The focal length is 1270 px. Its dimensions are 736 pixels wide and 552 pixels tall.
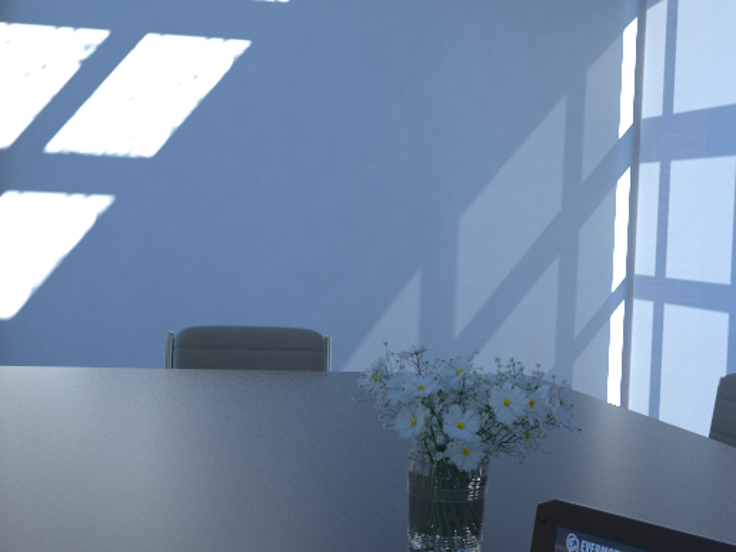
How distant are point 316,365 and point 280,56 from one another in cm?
285

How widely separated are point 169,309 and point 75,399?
3.46 meters

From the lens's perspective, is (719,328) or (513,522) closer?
(513,522)

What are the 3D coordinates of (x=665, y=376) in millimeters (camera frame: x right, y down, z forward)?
(1570, 531, 6733)

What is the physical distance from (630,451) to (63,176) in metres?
4.34

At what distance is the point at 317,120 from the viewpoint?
6772mm

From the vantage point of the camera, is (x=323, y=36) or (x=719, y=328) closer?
(x=719, y=328)

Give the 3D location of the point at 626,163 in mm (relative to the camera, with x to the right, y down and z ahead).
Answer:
(1468, -638, 7195)

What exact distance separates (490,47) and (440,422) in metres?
5.41

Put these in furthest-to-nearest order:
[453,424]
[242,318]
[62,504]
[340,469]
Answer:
1. [242,318]
2. [340,469]
3. [62,504]
4. [453,424]

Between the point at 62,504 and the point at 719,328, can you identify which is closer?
the point at 62,504

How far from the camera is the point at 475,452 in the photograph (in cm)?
181

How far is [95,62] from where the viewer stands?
648 centimetres

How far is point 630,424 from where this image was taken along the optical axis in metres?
3.21

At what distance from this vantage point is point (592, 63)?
7115 millimetres

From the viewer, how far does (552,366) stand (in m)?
7.15

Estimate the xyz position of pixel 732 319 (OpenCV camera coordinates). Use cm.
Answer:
(174, 21, 608)

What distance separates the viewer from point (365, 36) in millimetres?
6808

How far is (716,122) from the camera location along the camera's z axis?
6.27 meters

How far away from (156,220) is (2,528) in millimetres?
4794

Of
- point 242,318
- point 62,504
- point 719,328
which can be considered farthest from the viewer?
point 242,318

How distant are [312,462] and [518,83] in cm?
483

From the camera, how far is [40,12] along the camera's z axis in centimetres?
641
